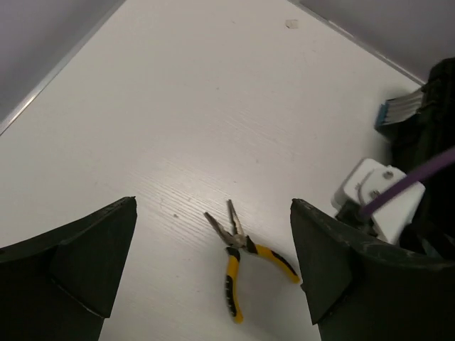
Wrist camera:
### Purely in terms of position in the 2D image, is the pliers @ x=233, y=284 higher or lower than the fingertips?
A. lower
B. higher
A

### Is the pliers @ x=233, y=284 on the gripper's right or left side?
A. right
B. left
A

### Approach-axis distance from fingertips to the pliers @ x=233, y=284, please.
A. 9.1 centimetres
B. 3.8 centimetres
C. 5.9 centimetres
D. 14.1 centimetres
B

